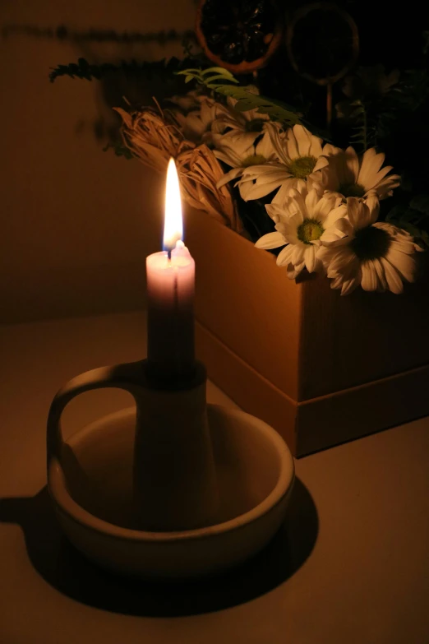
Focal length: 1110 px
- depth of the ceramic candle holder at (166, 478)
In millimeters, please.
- 531mm.
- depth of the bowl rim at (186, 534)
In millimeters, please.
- 498mm.
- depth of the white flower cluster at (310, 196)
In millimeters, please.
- 574mm.
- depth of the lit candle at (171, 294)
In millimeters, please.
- 515mm.
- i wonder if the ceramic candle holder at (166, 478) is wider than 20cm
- No.
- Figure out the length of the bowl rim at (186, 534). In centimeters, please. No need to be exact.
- 11cm.
